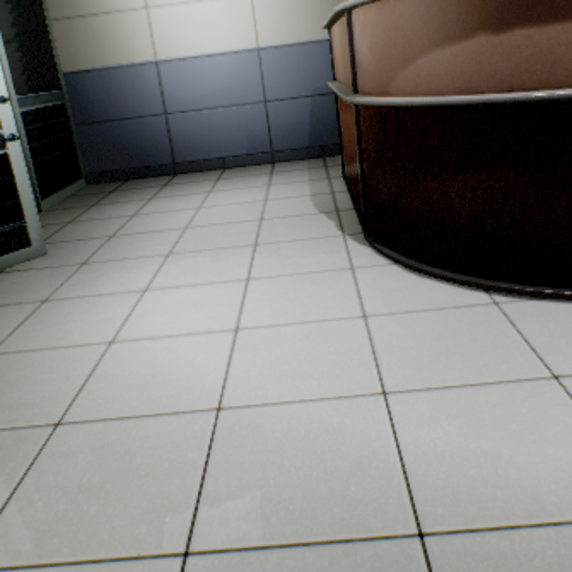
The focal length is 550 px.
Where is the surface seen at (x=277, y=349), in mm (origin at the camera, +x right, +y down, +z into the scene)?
(-30, 208, 2010)

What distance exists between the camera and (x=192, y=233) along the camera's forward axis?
11.4 ft

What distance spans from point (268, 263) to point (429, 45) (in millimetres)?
1308

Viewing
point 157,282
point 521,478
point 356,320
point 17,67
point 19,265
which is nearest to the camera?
point 521,478

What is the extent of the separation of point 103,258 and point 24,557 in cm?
210

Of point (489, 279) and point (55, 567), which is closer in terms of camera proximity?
point (55, 567)

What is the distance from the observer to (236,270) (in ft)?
9.08

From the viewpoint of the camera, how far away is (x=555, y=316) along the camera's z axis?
197 centimetres

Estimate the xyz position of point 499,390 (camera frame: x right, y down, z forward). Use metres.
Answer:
(0.62, 0.29, 1.64)

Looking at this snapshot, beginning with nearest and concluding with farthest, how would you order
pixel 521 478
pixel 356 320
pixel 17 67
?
1. pixel 521 478
2. pixel 356 320
3. pixel 17 67

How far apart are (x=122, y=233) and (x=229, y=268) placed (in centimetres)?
122

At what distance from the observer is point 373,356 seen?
6.20 feet

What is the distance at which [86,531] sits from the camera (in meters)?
1.36

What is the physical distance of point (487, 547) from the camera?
1192 millimetres

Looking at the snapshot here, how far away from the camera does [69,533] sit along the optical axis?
1367mm

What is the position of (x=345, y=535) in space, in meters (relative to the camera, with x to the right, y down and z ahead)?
(0.13, 0.52, 1.26)

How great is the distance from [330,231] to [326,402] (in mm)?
1616

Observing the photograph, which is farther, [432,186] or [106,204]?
[106,204]

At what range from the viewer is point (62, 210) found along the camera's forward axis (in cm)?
452

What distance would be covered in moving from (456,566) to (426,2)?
5.88 feet

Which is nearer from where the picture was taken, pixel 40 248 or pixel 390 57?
pixel 390 57

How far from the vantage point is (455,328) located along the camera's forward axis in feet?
6.51

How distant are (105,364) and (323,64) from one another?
12.9 ft
